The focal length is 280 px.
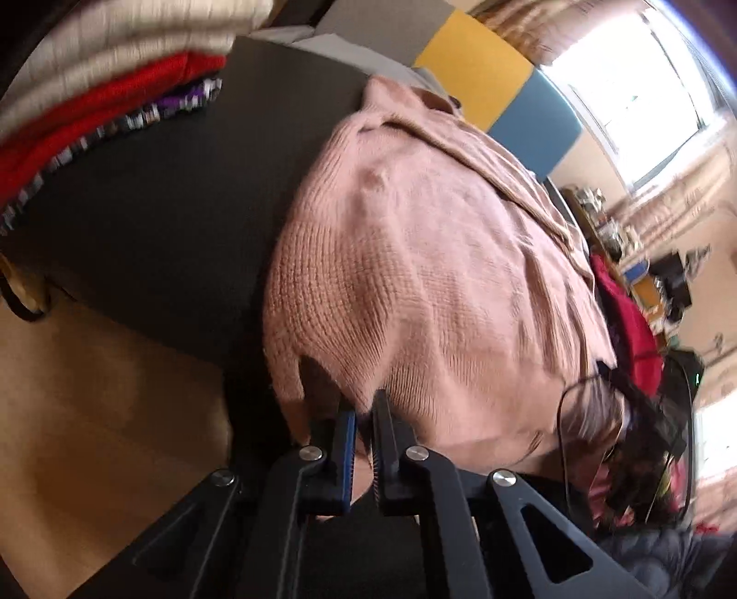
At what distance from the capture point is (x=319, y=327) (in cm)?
10.9

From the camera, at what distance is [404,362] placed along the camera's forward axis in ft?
0.392

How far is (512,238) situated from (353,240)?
191 millimetres

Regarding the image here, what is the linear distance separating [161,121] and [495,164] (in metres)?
0.373

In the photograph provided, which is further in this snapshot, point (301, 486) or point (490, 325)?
point (490, 325)

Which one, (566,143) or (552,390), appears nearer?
(552,390)

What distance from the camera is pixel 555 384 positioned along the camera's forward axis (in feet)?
0.616

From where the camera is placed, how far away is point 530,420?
0.584ft

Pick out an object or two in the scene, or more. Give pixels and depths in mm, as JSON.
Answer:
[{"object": "dark table", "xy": [152, 230], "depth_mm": 103}]

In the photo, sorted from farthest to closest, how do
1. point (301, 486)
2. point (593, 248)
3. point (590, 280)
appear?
point (593, 248), point (590, 280), point (301, 486)

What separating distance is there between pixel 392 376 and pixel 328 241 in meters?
0.066

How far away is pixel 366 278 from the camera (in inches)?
4.61

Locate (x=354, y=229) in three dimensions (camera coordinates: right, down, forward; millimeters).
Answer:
(-4, -42, 130)

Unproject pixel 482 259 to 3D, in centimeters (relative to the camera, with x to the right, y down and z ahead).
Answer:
(8.7, -4.3, 19.2)

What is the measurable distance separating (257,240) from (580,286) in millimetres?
407

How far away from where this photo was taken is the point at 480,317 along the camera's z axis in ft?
0.519

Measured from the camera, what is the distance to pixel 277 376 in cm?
10.9

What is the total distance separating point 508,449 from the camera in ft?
0.584
